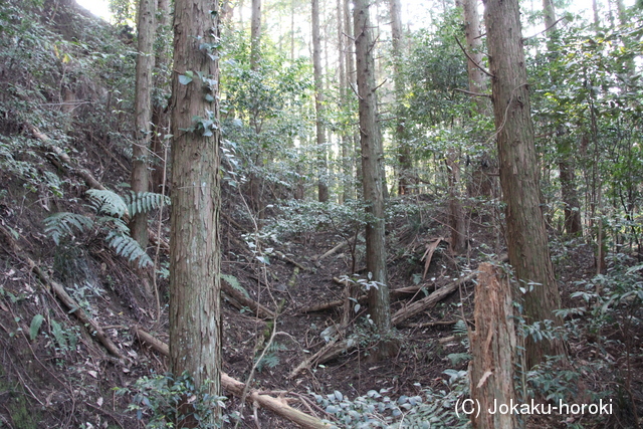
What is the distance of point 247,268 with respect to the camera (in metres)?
8.50

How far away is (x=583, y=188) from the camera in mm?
5875

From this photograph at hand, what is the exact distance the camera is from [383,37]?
68.0 ft

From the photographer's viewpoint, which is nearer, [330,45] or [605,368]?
[605,368]

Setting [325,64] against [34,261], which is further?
[325,64]

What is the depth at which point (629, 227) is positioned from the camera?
512 centimetres

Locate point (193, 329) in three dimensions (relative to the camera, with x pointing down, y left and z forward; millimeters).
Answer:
(858, 960, 3057)

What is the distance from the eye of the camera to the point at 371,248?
6844 mm

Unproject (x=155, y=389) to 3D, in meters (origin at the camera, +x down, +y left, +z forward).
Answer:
(1.20, 1.15, 2.81)

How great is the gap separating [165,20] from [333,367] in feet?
23.0

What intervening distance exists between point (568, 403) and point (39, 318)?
494 centimetres

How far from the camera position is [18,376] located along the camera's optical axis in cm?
346

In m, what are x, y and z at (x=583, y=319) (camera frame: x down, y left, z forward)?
(1.38, -3.43, 5.35)

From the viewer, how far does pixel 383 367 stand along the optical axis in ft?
20.9

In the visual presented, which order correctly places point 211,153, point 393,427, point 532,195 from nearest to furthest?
point 393,427 → point 211,153 → point 532,195

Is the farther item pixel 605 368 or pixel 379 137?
pixel 379 137

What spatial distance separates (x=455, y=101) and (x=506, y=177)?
5.08 meters

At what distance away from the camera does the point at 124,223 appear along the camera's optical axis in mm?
5586

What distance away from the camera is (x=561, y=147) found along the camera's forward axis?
530cm

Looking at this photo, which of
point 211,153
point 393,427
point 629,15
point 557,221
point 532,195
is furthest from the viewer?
point 557,221

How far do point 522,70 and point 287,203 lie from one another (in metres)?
4.74

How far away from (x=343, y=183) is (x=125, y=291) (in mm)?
6902

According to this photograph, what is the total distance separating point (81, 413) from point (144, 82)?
14.8ft
